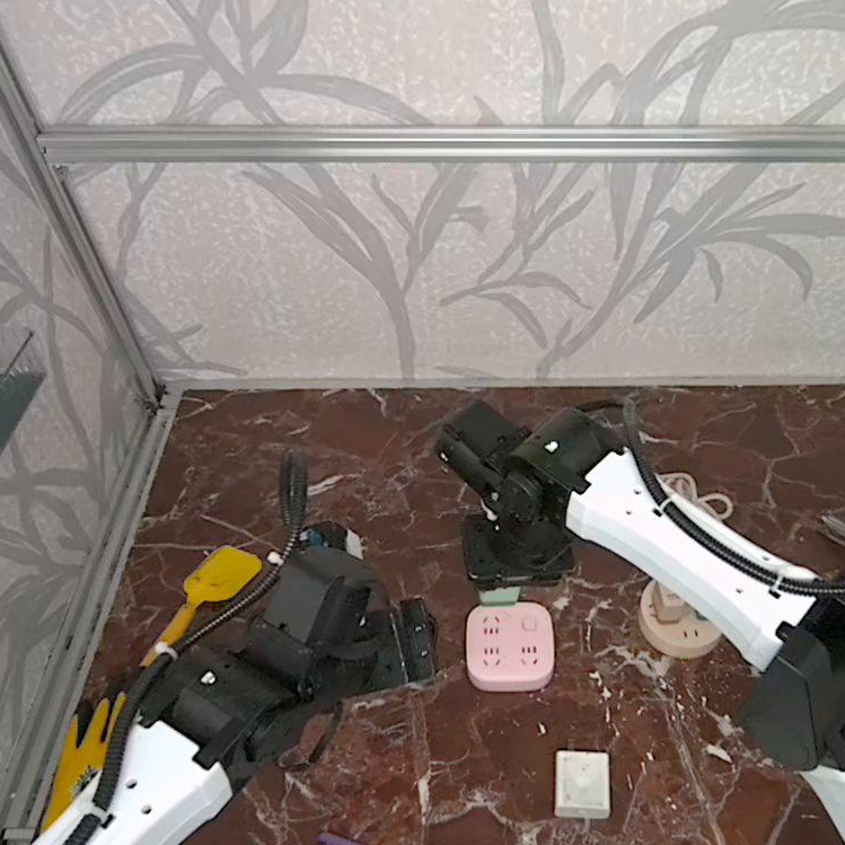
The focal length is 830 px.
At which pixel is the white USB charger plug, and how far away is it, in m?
(581, 781), 0.844 m
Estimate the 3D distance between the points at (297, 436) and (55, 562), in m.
0.343
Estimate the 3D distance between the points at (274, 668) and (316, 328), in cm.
73.1
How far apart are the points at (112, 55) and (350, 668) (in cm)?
72.6
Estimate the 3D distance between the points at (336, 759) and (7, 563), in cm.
43.8
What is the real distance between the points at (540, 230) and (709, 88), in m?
0.267
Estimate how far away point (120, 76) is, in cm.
92.6
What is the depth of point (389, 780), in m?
0.872
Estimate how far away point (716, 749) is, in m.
0.896
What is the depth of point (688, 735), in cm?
90.1
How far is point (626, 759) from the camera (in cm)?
88.6
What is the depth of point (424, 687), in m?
0.938
